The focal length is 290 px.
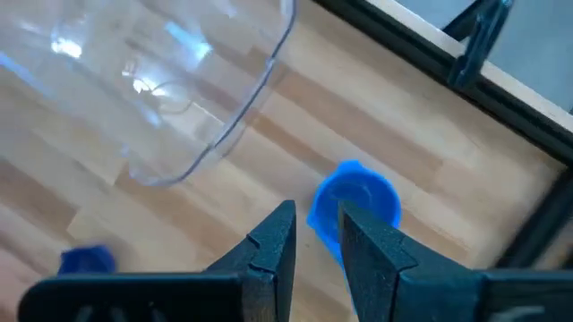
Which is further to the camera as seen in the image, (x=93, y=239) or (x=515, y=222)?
(x=93, y=239)

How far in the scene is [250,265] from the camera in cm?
6.0

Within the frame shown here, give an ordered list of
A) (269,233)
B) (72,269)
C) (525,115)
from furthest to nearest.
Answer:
(72,269) → (525,115) → (269,233)

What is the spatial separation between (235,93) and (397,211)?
195mm

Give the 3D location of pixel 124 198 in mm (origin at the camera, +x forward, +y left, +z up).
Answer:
(311, 180, -39)

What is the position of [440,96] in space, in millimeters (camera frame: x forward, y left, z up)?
(288, -149, 66)

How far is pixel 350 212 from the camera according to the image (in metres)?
0.09

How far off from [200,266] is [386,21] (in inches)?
12.34

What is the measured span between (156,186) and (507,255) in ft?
1.21

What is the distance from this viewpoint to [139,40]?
0.30 meters

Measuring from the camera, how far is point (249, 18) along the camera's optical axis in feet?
0.96

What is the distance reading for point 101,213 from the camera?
31.4cm

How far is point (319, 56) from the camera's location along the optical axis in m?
0.29

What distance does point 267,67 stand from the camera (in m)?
0.30

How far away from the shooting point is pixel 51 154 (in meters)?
0.31

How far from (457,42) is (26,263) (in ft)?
1.67

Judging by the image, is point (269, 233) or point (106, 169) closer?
point (269, 233)

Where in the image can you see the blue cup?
(355, 201)
